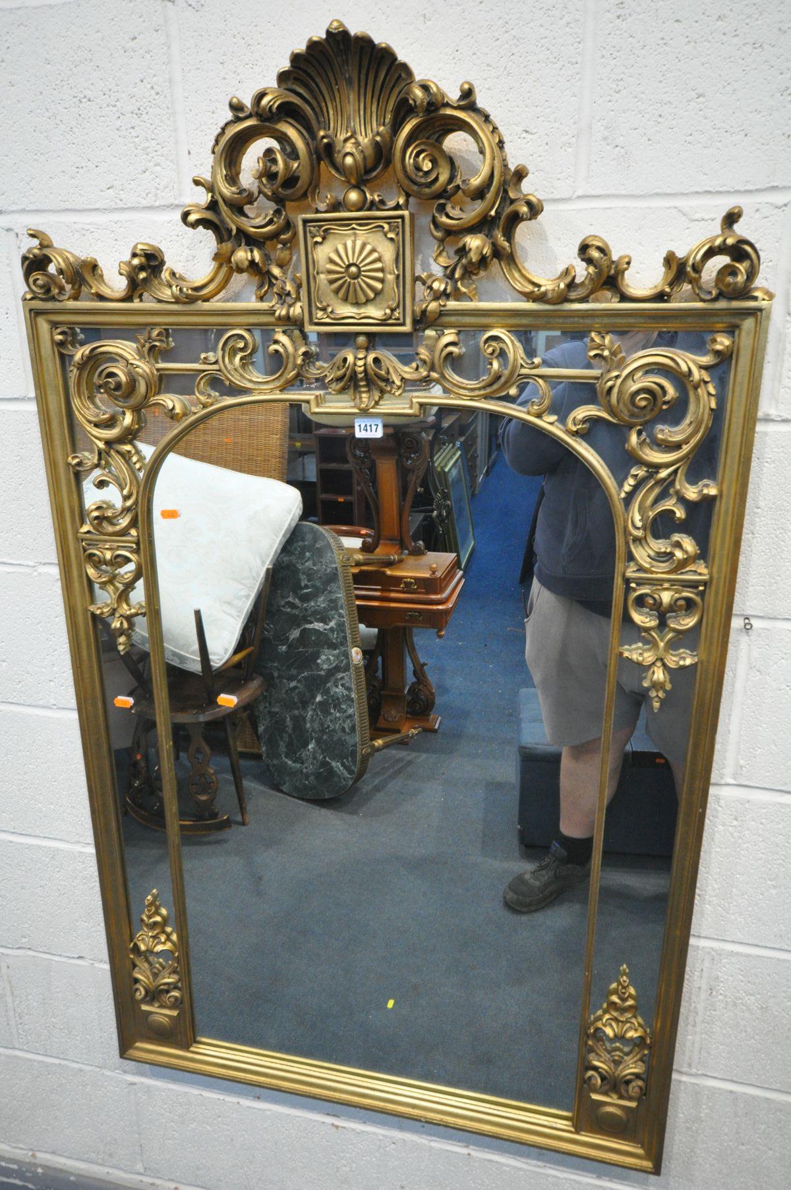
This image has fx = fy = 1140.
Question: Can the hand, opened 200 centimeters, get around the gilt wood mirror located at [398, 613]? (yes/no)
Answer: Yes

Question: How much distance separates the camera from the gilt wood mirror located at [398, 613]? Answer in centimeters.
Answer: Maybe 171.4 centimeters.

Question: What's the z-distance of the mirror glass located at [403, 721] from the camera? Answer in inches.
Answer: About 68.7 inches from the camera.

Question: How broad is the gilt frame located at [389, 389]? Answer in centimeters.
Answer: About 94.7 centimeters.

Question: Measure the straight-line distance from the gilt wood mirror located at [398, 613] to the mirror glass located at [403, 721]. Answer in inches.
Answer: Straight line: 6.7 inches.

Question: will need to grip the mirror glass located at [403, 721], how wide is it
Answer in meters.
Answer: That'd be about 0.847 meters.

